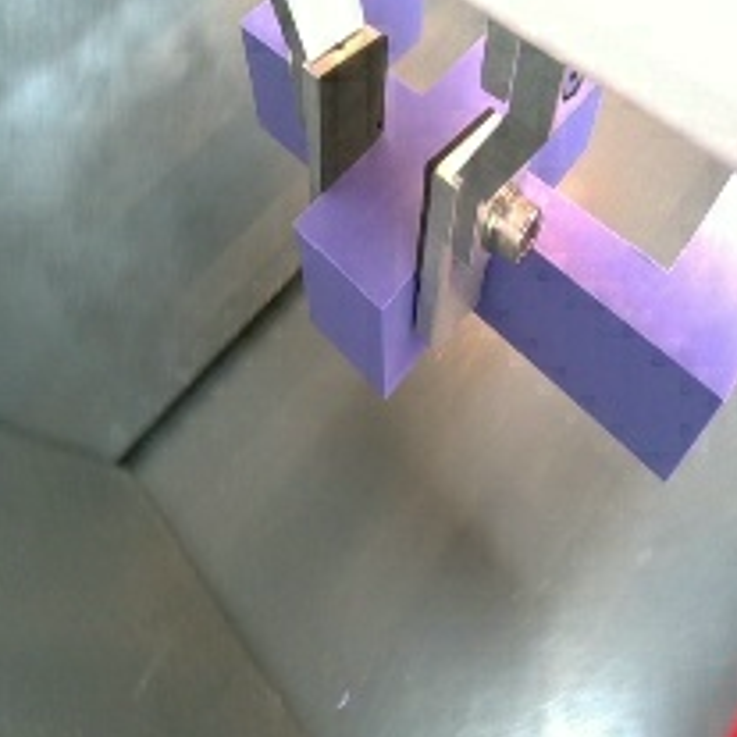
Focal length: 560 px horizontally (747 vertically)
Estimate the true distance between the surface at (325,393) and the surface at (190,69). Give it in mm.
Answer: about 129 millimeters
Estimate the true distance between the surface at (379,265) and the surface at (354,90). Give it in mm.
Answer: about 37 millimeters
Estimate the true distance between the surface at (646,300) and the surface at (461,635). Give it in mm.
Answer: about 125 millimeters
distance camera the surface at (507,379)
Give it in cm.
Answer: about 25.9 centimeters
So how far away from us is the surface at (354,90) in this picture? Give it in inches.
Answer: about 5.9 inches
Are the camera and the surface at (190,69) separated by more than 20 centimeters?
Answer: yes
